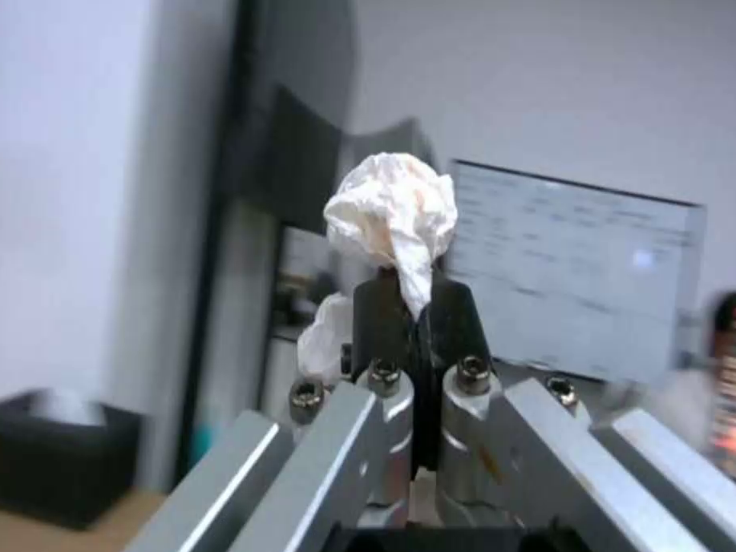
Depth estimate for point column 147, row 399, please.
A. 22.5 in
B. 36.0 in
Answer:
B.
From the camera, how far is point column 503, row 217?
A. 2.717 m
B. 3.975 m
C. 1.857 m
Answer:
A.
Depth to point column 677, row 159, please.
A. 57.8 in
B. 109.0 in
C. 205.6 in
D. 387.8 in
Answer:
B.
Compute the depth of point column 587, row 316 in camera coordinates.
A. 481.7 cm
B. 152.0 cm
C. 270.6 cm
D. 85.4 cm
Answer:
C.
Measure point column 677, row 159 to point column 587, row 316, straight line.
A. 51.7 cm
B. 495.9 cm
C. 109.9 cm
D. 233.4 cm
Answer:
C.
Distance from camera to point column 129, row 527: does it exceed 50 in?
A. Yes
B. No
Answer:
B.
